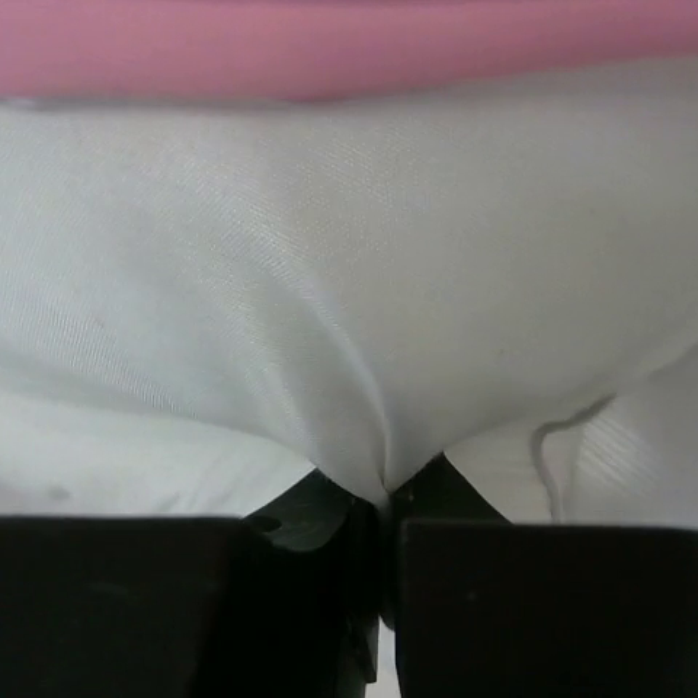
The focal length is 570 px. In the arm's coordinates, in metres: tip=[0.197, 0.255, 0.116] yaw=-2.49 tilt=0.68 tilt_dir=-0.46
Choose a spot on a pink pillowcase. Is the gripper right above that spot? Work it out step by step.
Pink pillowcase: at (179, 50)
Spot straight below the gripper: (477, 341)
Gap right in the picture ≈ -0.115 m
Gap up in the picture ≈ 0.109 m
Picture right, in the arm's axes = (cos(yaw), sin(yaw)) = (cos(-2.49), sin(-2.49)) = (-0.795, -0.606)
Picture up, in the arm's axes = (-sin(yaw), cos(yaw)) = (0.606, -0.795)
Move = gap right × picture right + gap up × picture up = -0.115 × (-0.795, -0.606) + 0.109 × (0.606, -0.795) = (0.157, -0.017) m
Goal = tip + move = (0.197, 0.255) + (0.157, -0.017) = (0.354, 0.238) m
Distance to move = √(0.157² + (-0.017)²) = 0.158 m
Lined up (within 0.02 m)? 0.158 ≥ 0.02, so no
